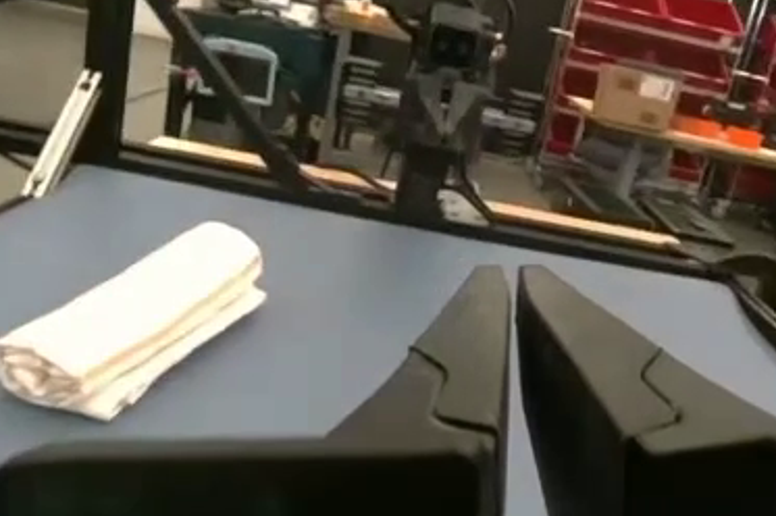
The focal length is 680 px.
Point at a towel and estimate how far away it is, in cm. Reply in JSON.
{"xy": [88, 356], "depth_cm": 36.7}
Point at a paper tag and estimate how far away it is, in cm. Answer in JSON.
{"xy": [656, 86], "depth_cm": 267.4}
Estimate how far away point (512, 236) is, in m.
0.767
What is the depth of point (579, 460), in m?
0.069
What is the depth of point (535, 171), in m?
3.490
